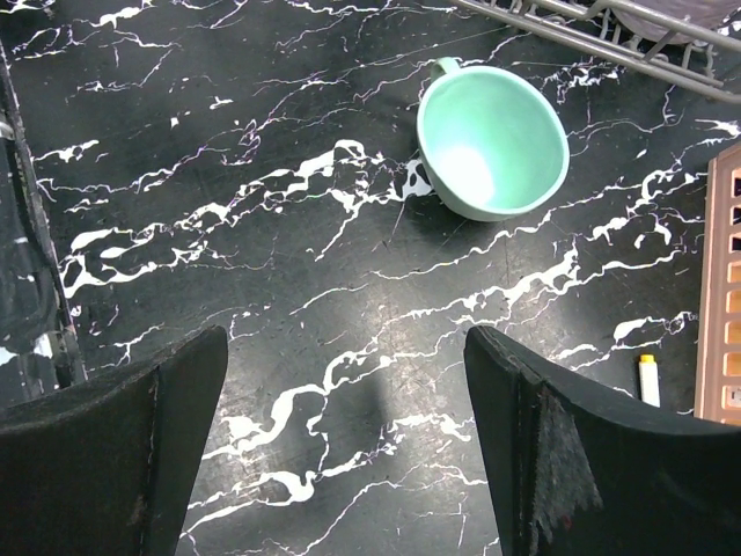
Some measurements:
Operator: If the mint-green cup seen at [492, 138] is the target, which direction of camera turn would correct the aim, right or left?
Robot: right
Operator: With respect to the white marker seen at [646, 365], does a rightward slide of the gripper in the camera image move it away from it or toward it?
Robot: toward it
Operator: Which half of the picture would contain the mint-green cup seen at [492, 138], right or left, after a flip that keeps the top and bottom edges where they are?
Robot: left
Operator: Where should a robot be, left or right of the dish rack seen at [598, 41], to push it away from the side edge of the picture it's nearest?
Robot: right
